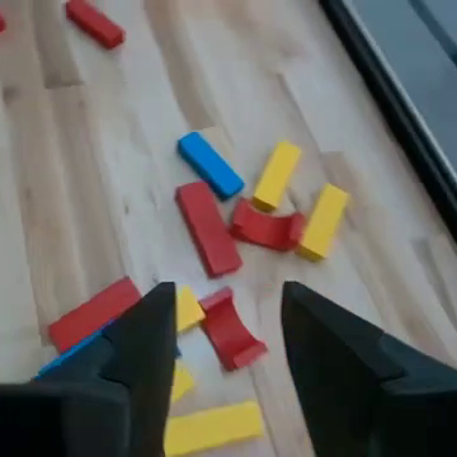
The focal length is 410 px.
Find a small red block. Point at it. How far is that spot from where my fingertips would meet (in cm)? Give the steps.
Where the fingertips would meet: pixel (229, 300), depth ≈ 10.9 cm
Small red block: pixel (231, 329), depth ≈ 34.2 cm
Ahead = object depth - fingertip depth = 34.2 - 10.9 = 23.3 cm
Right of the fingertips ≈ 2.5 cm
Down from the fingertips ≈ 6.4 cm
Total distance = √(ahead² + right² + down²) = √(23.3² + 2.5² + 6.4²) = 24.3 cm
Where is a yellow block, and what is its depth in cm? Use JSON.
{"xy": [213, 428], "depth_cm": 30.4}
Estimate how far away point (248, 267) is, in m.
0.38
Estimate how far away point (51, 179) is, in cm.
38.9
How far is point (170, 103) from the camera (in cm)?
44.1
